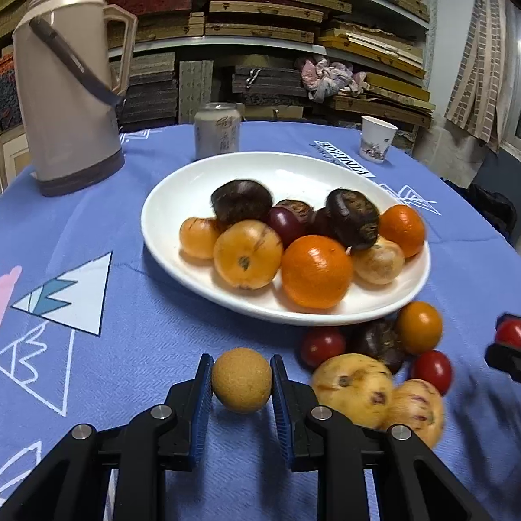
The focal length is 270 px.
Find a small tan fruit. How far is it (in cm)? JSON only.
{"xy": [241, 380], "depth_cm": 10.4}
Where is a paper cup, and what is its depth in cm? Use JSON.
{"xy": [378, 138], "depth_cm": 38.7}
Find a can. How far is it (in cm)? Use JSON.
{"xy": [217, 130], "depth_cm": 30.7}
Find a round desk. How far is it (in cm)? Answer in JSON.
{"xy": [162, 346], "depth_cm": 16.4}
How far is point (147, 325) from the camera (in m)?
0.17
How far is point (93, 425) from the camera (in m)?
0.12
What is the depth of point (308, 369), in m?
0.16
